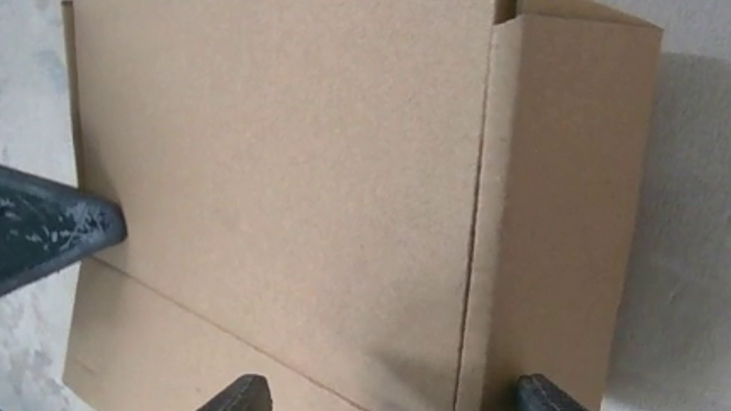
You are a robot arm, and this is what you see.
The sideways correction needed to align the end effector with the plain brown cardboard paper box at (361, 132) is 0.006 meters to the left.
